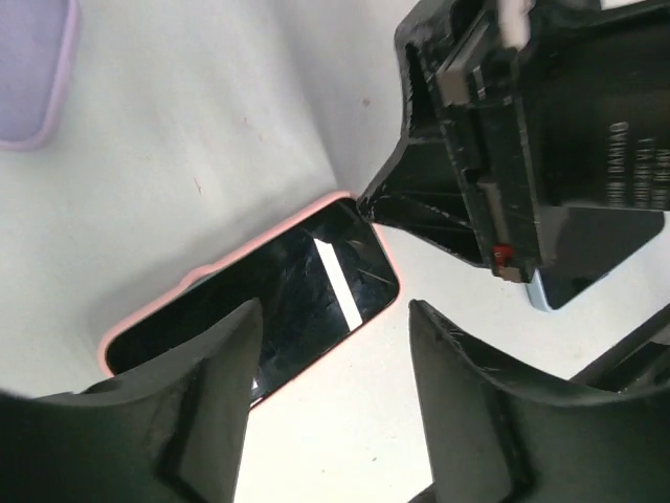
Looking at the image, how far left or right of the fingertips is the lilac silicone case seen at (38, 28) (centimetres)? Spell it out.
left thirteen centimetres
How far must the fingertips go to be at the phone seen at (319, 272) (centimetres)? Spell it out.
seven centimetres
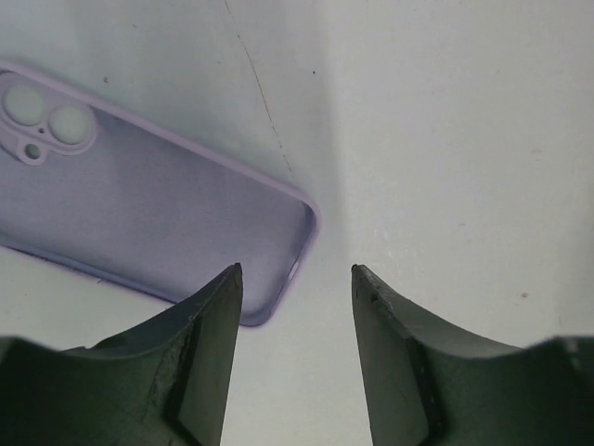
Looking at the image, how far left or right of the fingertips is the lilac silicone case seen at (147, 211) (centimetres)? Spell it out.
left seven centimetres
